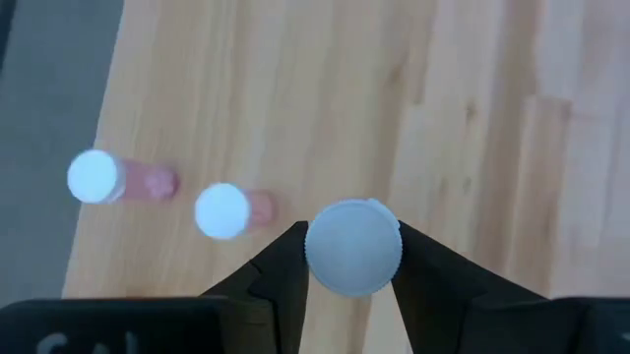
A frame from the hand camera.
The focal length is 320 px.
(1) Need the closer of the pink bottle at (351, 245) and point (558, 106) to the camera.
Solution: pink bottle at (351, 245)
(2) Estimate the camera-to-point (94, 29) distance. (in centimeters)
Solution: 126.9
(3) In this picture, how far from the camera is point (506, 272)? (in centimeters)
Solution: 32.8
